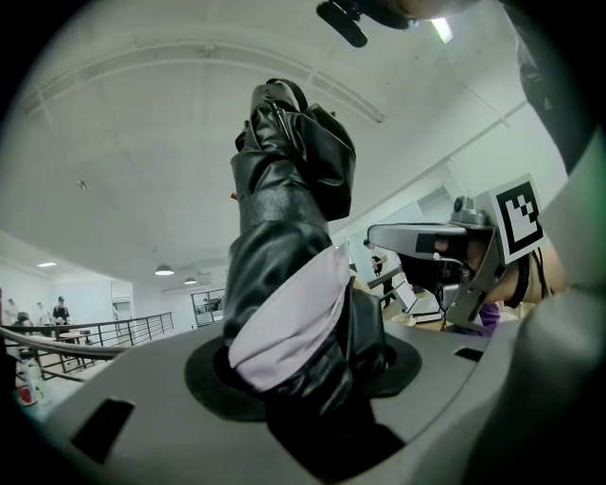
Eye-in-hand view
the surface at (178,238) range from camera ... 3.69 meters
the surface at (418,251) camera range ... 0.11 meters
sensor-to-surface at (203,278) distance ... 5.54 meters
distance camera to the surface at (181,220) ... 3.16 meters
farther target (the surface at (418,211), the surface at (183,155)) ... The surface at (418,211)
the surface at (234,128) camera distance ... 1.79 meters
